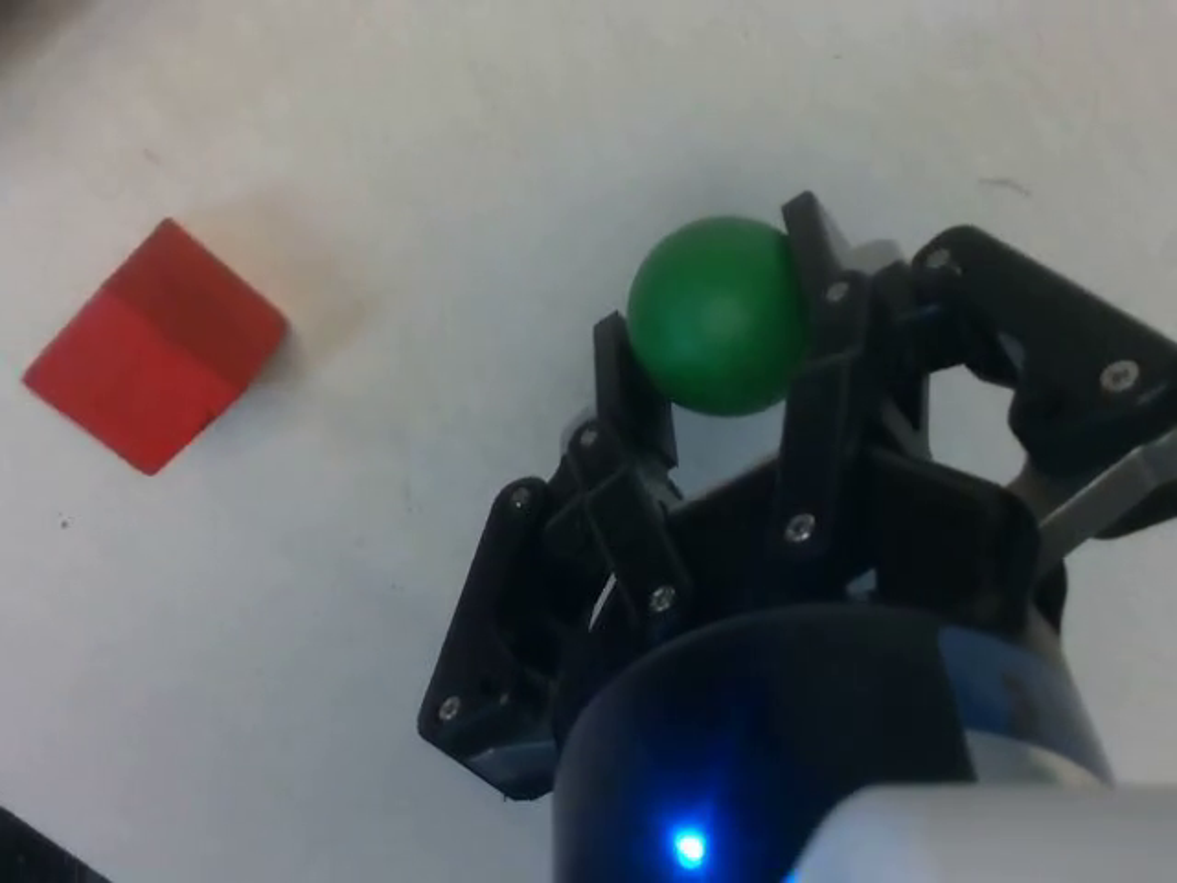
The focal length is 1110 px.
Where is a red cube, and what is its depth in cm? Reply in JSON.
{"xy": [160, 350], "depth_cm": 32.8}
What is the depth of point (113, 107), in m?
0.337
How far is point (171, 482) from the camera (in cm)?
42.3
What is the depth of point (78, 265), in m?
0.370
